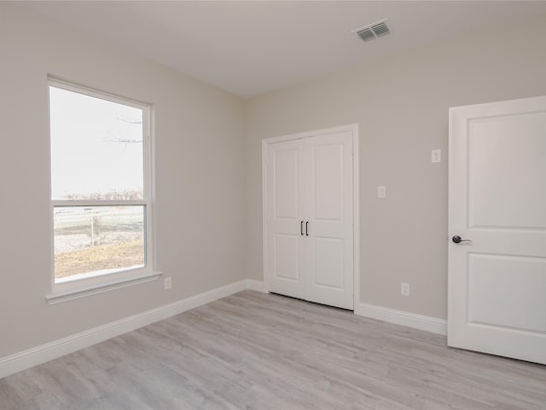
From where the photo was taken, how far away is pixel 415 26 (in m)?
2.46

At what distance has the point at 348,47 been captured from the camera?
2.81m

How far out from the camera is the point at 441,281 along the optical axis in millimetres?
2695

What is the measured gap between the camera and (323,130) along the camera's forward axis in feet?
11.4

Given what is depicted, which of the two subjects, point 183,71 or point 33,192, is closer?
point 33,192

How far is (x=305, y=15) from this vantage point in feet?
7.76

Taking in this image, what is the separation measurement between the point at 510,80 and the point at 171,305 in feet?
13.3

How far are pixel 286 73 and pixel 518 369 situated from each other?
3.57 m

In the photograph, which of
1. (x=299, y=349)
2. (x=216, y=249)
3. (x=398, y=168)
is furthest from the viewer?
(x=216, y=249)

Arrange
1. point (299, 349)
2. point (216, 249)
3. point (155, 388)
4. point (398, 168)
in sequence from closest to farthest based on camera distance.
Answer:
point (155, 388) → point (299, 349) → point (398, 168) → point (216, 249)

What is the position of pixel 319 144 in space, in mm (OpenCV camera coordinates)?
(583, -755, 3515)

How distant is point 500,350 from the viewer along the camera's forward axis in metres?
2.24

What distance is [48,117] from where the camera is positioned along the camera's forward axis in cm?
245

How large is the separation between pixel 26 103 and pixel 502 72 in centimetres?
398

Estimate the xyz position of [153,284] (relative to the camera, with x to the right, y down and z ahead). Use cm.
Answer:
(-130, 87, 316)

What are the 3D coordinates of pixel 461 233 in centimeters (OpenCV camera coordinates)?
(164, 25, 239)

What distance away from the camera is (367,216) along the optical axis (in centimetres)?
315

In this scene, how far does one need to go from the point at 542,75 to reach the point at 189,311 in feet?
13.6

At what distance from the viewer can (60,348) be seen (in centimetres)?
248

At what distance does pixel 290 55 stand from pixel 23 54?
2278mm

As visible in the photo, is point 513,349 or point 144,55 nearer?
point 513,349

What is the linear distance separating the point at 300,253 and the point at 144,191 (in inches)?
79.8
